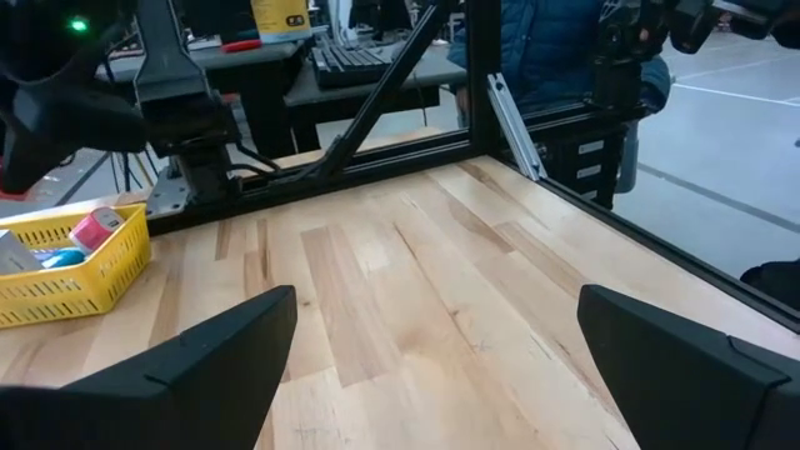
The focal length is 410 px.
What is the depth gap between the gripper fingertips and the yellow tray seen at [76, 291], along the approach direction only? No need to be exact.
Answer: Something like 19cm.
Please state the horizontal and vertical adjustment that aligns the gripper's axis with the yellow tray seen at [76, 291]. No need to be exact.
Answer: Go 28cm left and 10cm down.
